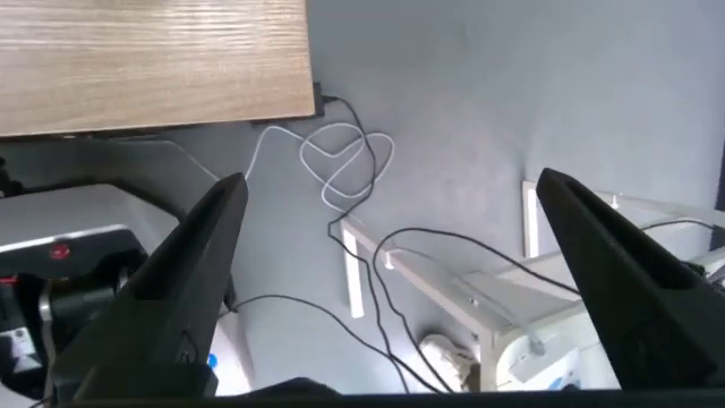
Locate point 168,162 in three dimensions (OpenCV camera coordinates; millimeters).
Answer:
(-524, -102, 992)

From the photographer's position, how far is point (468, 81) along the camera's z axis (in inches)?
52.40

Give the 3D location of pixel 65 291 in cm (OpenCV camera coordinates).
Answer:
(-62.6, 19.2, 76.8)

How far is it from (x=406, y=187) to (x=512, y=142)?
0.489 m

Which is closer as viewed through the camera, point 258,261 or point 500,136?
point 258,261

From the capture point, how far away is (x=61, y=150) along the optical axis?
0.901 meters

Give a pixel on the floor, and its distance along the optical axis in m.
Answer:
[487,92], 1.369 m

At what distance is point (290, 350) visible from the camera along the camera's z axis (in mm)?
1194

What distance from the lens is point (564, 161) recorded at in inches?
61.19

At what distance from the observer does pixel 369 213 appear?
1260 mm

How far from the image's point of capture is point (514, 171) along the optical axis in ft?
4.808

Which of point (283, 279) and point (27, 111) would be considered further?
point (283, 279)

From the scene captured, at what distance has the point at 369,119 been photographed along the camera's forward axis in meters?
1.216

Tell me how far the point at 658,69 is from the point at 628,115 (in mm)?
275

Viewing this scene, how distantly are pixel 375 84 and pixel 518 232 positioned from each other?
83.8 cm

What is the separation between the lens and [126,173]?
3.150 feet

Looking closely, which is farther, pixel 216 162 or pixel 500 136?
pixel 500 136

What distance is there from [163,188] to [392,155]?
0.703 meters
